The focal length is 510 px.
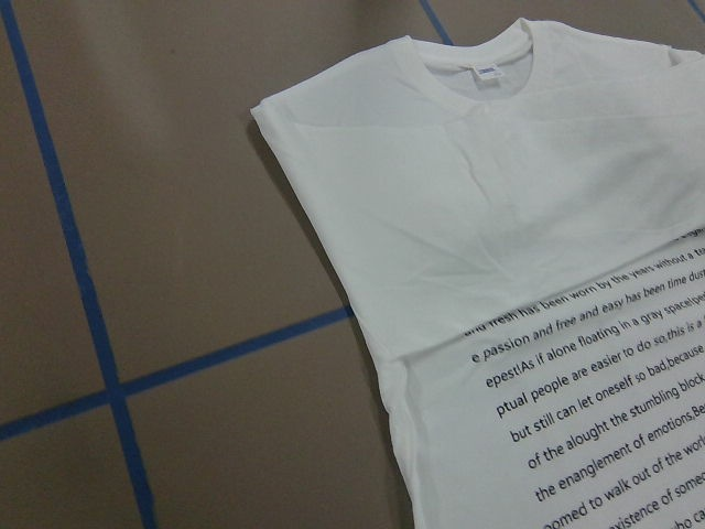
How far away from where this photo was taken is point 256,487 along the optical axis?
1.117ft

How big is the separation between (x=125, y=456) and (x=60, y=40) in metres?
0.35

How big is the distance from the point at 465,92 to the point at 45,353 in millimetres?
436

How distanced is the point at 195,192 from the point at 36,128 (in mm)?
132

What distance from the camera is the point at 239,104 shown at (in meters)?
0.46

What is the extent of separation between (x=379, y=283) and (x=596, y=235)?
22.3 cm

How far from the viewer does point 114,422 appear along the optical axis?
0.34 m

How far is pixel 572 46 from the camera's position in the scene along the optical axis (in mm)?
585

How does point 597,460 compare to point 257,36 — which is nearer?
point 597,460

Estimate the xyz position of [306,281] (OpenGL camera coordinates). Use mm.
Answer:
(-37, -11, -404)

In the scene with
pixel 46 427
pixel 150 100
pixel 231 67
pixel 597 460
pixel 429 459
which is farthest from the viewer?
pixel 231 67

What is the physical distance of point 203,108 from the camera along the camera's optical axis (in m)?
0.44

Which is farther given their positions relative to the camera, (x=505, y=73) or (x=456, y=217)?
(x=505, y=73)

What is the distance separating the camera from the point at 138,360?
35.4cm

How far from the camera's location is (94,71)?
0.43 m

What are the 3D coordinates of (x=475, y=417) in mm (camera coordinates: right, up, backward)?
(93, -114, -390)

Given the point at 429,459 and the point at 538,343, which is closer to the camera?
the point at 429,459

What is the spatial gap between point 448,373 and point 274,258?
0.16m

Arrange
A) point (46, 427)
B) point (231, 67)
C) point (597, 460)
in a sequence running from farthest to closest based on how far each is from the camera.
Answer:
point (231, 67), point (597, 460), point (46, 427)

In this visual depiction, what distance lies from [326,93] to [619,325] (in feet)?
1.10

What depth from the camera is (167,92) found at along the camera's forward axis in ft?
1.45

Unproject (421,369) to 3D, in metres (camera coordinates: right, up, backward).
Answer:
(0.052, -0.078, -0.393)

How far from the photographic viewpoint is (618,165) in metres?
0.53
